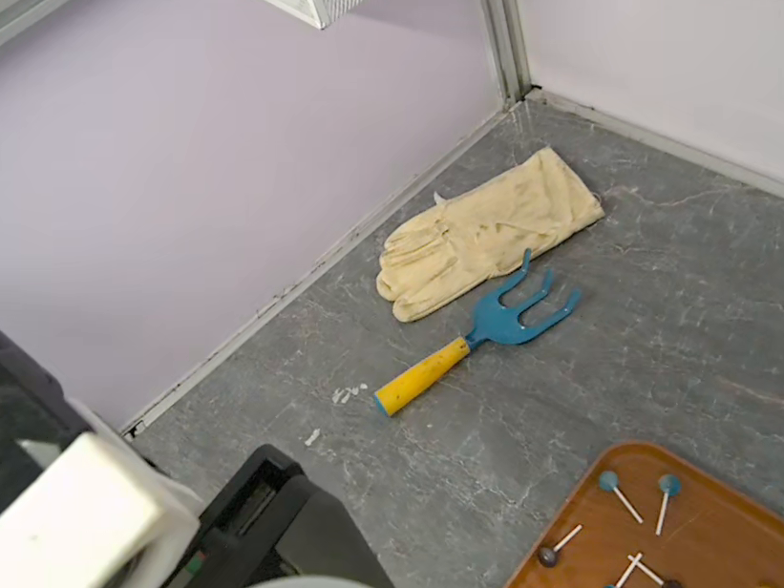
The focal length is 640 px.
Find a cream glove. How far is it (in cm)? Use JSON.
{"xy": [468, 241], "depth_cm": 70.9}
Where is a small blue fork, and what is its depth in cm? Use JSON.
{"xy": [500, 325], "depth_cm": 62.9}
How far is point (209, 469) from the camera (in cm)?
65.5
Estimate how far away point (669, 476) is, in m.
0.489
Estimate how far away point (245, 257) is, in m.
0.754
